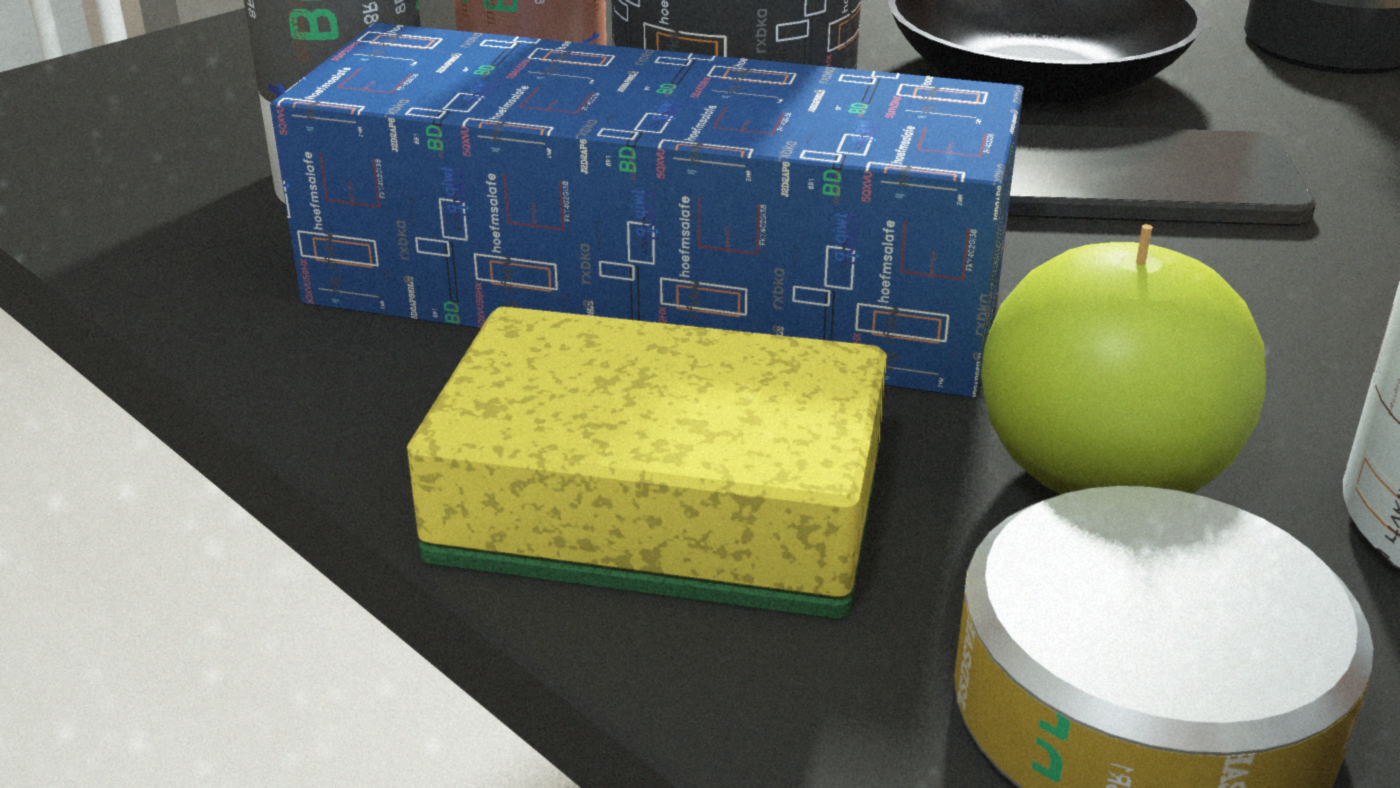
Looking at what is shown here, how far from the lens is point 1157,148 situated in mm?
590

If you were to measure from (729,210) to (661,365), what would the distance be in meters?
0.064

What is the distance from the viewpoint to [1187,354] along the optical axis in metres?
0.372

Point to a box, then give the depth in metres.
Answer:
(652,192), 0.448 metres

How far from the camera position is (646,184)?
447 mm

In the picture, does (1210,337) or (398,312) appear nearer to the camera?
(1210,337)

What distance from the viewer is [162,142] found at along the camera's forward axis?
0.613m

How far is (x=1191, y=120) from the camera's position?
0.633m

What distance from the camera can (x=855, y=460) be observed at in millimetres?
368

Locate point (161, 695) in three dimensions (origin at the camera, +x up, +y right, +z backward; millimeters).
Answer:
(-286, -511, -1458)

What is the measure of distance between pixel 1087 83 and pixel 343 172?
0.304 meters

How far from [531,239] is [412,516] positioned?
0.334 ft

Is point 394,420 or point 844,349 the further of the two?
point 394,420

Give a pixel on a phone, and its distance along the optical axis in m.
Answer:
[1156,176], 0.569 m

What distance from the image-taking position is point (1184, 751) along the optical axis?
29.8 centimetres

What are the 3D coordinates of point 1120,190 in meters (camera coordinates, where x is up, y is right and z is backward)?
(0.074, 0.153, -0.559)

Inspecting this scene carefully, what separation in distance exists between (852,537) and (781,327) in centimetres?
11.4

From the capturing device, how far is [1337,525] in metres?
0.407

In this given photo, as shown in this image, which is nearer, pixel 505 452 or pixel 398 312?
pixel 505 452
